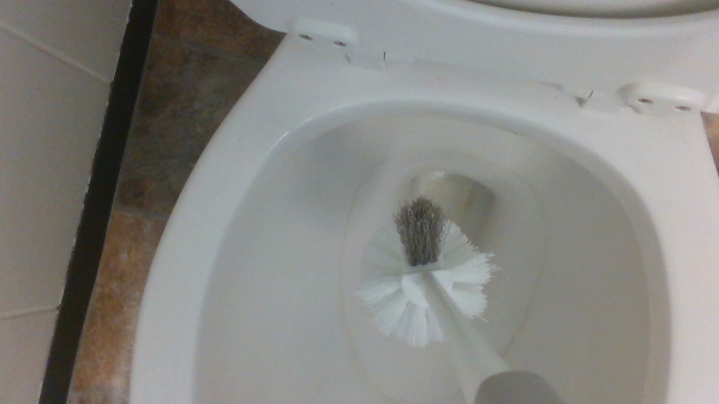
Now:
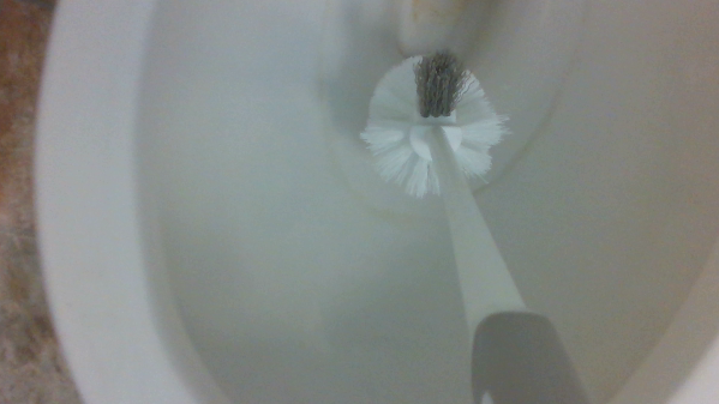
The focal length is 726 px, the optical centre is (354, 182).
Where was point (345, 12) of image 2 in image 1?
[362, 238]
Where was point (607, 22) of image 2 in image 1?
[560, 249]
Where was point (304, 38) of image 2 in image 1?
[328, 267]
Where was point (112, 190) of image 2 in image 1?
out of view
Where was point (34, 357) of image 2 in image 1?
out of view
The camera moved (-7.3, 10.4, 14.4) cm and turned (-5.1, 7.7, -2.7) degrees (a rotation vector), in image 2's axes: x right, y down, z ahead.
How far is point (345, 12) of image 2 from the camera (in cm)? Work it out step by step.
Same point in image 1: (362, 238)
Lens distortion: small
Corrected for the turn = (362, 238) rotated by (5.1, -7.7, 2.7) degrees = (263, 171)
Parallax in y = 171 - 12 = 159 px
Pixels from centre = 171 - 182 = -11 px
Depth = (focal length × move down - pixels from centre × move ahead) / parallax = (726 × 10.4 - (-11) × 14.4) / 159 = (7550.4 - (-158.4)) / 159 = 7708.8 / 159 = 48.5 cm
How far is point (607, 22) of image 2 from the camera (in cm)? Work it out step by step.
Same point in image 1: (560, 249)
Lens distortion: small
Corrected for the turn = (560, 249) rotated by (5.1, -7.7, 2.7) degrees = (455, 190)
Parallax in y = 190 - 22 = 168 px
Pixels from centre = 190 - 182 = 8 px
Depth = (focal length × move down - pixels from centre × move ahead) / parallax = (726 × 10.4 - 8 × 14.4) / 168 = (7550.4 - 115.2) / 168 = 7435.2 / 168 = 44.3 cm
